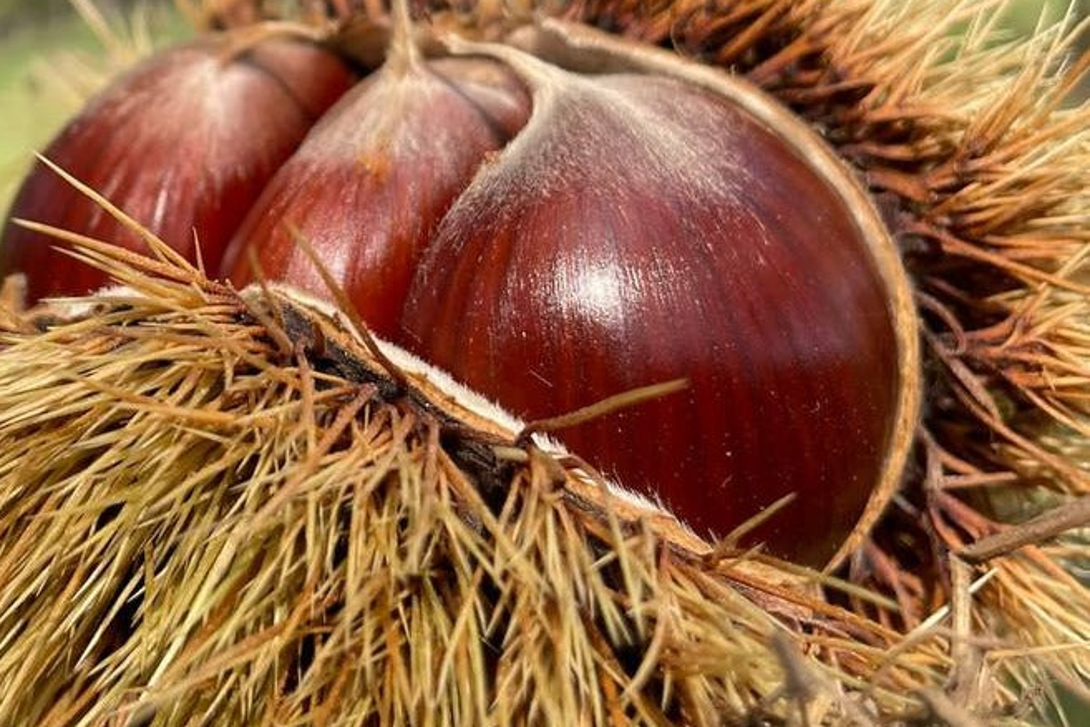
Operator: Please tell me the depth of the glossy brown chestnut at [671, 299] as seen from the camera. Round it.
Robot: 9 cm
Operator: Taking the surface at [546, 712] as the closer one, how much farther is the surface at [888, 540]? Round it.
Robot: 2 cm
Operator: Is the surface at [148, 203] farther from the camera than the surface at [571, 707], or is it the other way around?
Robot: The surface at [148, 203]
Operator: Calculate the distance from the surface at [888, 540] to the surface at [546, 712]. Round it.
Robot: 3 cm
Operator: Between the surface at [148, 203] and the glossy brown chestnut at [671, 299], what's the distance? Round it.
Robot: 3 cm
